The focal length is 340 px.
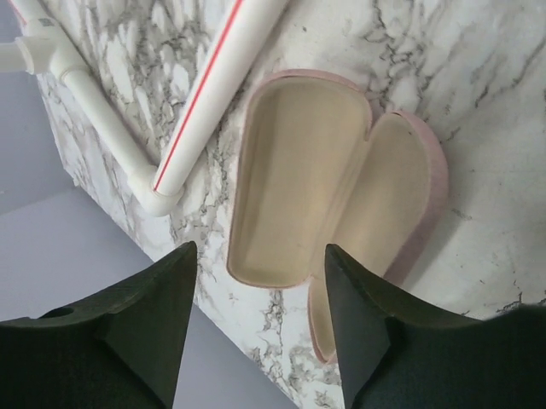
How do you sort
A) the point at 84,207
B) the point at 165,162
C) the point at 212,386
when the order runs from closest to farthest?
the point at 165,162
the point at 212,386
the point at 84,207

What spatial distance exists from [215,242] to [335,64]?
21.4 cm

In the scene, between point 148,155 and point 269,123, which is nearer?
point 269,123

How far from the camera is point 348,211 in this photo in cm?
20.3

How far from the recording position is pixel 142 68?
0.285 m

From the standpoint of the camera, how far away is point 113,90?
0.337 metres

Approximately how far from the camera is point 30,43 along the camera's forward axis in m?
0.318

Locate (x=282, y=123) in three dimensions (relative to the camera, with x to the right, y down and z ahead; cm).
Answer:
(0.3, -4.2, 16.8)

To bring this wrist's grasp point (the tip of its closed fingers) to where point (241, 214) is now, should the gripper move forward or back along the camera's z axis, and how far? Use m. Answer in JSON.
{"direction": "forward", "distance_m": 0.053}

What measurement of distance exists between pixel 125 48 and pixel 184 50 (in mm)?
87

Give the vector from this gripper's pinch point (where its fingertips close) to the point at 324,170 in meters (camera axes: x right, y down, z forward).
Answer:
(0.036, -0.042, 0.052)

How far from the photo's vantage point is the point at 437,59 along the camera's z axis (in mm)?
137

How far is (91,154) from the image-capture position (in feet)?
1.516

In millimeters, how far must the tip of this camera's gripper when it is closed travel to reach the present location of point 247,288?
189

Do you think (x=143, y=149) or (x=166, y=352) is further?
(x=143, y=149)

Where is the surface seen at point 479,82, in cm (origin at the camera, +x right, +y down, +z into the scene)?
(8.0, -5.0, 13.0)

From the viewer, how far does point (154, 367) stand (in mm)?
94

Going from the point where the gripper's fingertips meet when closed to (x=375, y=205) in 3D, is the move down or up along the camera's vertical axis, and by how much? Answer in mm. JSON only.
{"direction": "up", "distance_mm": 20}

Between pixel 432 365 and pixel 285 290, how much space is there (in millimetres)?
238

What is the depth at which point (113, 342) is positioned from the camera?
0.230 feet

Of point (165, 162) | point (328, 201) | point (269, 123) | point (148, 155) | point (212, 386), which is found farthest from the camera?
point (212, 386)

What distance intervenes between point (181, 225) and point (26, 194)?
404 millimetres

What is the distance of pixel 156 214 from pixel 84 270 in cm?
27.7

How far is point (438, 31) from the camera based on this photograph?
13.2 centimetres

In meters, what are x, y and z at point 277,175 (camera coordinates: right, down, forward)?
(0.001, -0.019, 0.195)

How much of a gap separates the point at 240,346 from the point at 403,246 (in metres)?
0.329

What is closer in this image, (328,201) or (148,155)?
(328,201)
